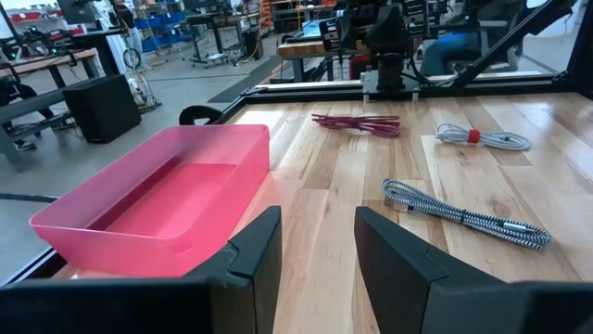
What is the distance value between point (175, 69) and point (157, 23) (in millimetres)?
838

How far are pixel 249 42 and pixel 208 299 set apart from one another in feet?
17.200

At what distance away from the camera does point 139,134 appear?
3.099 meters

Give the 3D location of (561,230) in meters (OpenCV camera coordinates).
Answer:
(0.254, 0.059, 0.288)

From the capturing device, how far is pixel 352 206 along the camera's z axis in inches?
14.12

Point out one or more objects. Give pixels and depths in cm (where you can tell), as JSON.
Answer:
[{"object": "red tie", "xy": [473, 136]}, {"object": "pink bin", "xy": [158, 200], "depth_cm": 41.9}]

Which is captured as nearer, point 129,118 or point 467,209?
point 467,209

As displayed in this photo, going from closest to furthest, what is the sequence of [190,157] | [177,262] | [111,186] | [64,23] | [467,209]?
[177,262], [467,209], [111,186], [190,157], [64,23]

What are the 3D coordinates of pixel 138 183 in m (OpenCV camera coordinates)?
(-0.235, 0.020, 0.436)

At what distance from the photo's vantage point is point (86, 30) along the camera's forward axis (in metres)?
3.494

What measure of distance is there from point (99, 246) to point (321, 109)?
1.641ft

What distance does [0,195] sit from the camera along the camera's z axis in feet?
7.627

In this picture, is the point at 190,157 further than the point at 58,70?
No

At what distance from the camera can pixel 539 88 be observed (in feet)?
1.985

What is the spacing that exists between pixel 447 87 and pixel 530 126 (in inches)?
7.75

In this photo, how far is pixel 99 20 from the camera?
352.1 centimetres

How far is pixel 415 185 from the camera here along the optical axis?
0.381 metres

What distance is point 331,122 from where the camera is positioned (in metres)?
0.578
